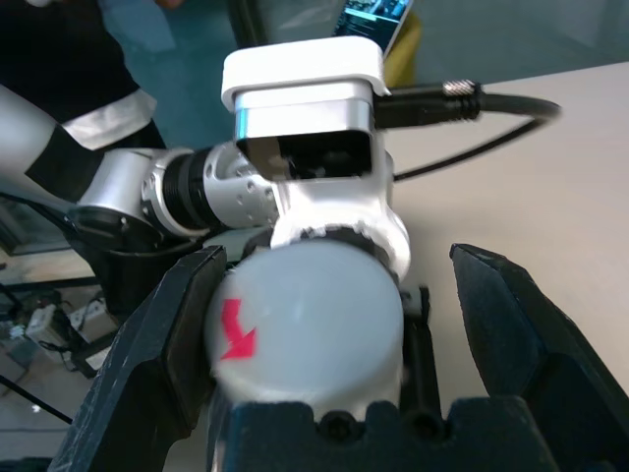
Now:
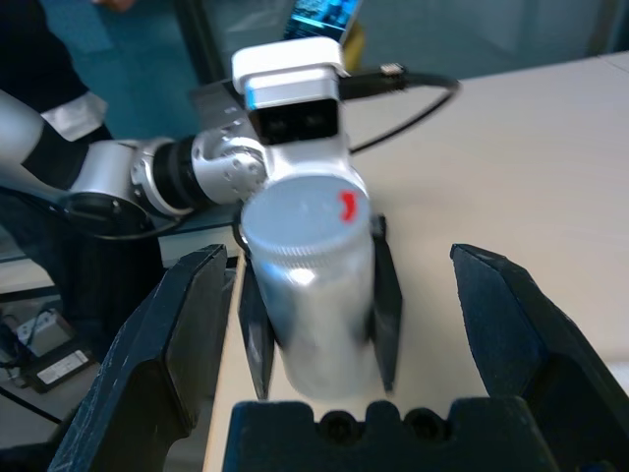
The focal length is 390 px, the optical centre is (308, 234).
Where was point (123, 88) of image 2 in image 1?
[176, 86]
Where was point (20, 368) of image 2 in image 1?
[71, 352]
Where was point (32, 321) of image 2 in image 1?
[84, 308]
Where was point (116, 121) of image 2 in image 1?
[167, 119]
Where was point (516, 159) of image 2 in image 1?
[602, 178]
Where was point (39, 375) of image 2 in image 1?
[88, 360]
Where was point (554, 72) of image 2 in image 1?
out of view
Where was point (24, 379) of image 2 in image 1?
[74, 363]
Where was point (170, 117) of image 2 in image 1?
[221, 115]
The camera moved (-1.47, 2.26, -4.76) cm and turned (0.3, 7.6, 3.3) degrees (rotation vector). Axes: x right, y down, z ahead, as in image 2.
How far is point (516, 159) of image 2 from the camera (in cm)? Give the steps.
In image 1: (602, 178)
Lens distortion: small
With the camera's turn undone = (602, 178) rotated by (-0.3, -7.6, -3.3) degrees = (524, 171)
Parallax in y = 171 - 159 = 12 px
Pixels from centre = 171 - 234 = -63 px
Depth = (focal length · move down - pixels from centre · move ahead) / parallax = (390 · 2.26 - (-63) · (-4.76)) / 12 = (881.4 - 299.88) / 12 = 581.52 / 12 = 48.5 cm
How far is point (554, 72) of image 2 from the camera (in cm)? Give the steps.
In image 1: out of view, so can't triangulate
Estimated depth ≈ 69.5 cm
